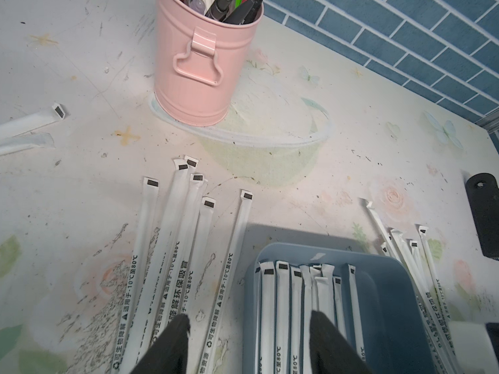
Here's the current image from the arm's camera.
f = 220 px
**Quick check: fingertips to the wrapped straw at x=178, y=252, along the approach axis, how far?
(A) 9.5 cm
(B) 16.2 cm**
A

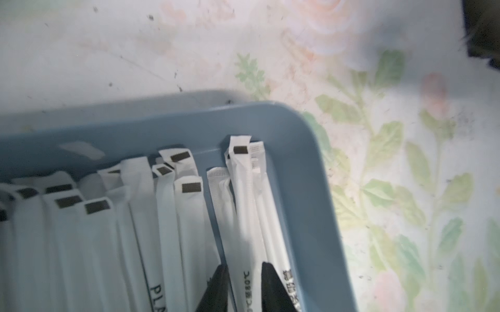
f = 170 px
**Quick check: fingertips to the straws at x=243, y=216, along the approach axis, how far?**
1.8 cm.

